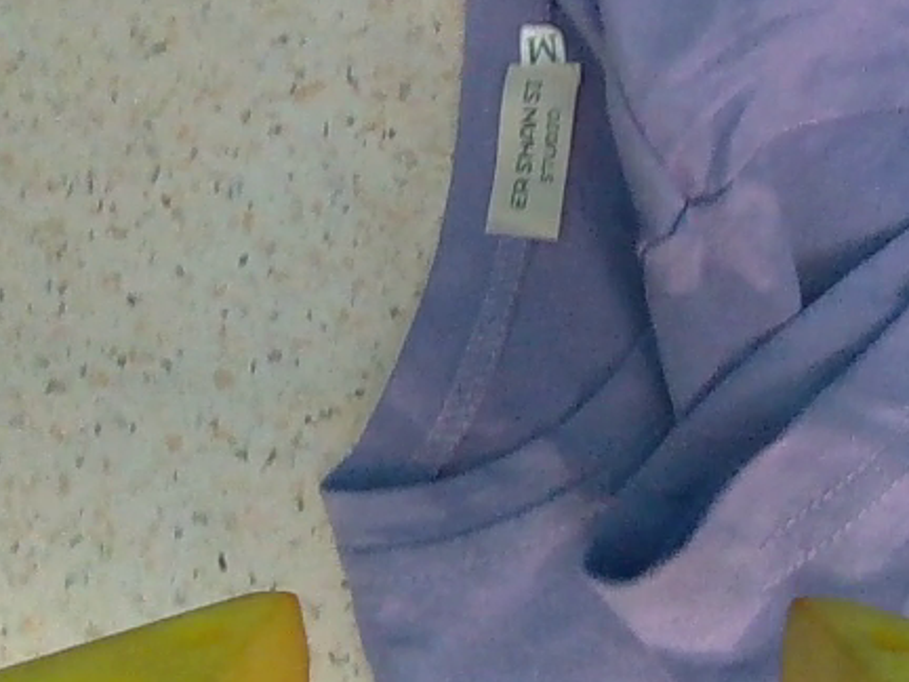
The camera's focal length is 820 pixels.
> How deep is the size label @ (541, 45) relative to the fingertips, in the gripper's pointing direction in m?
0.13 meters.
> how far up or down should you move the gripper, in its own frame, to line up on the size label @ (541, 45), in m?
Up by 0.05 meters.
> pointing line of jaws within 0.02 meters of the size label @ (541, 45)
No.
